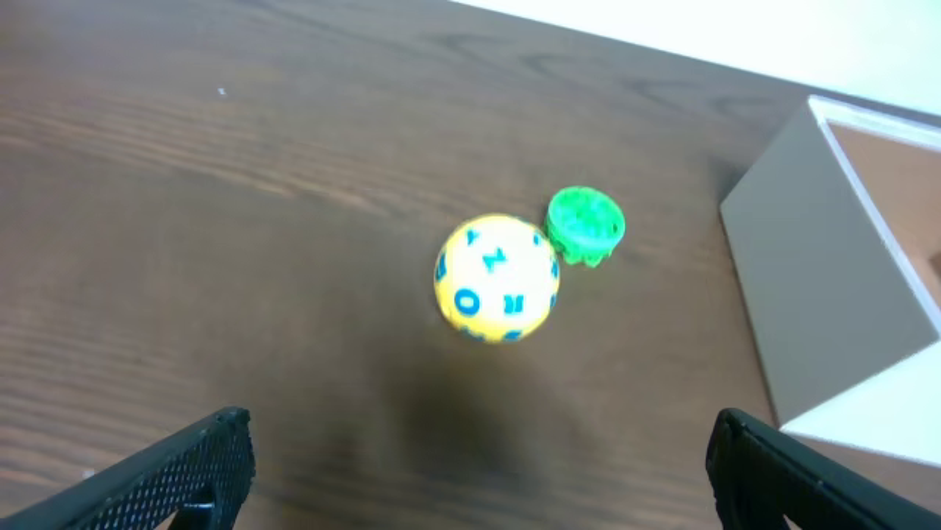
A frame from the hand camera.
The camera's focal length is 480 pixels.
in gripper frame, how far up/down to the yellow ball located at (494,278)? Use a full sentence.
The gripper's vertical error to the yellow ball located at (494,278), expressed in its own frame, is 31 mm down.
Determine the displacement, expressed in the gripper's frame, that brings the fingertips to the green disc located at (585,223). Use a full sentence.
In the end effector's frame, the offset from the fingertips to the green disc located at (585,223) is 73 mm right, 39 mm down and 220 mm forward.
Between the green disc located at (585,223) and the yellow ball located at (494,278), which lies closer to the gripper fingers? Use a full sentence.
Relative to the fingertips, the closer of the green disc located at (585,223) and the yellow ball located at (494,278) is the yellow ball.
